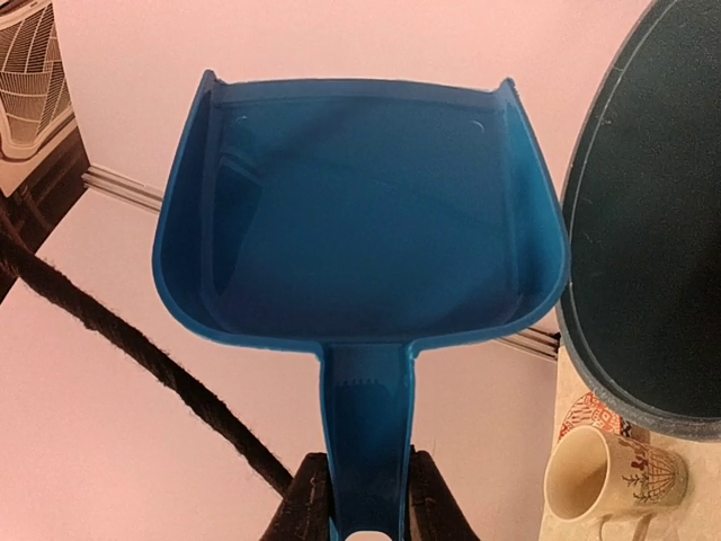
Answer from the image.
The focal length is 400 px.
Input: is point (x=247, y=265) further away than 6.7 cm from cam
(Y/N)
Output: Y.
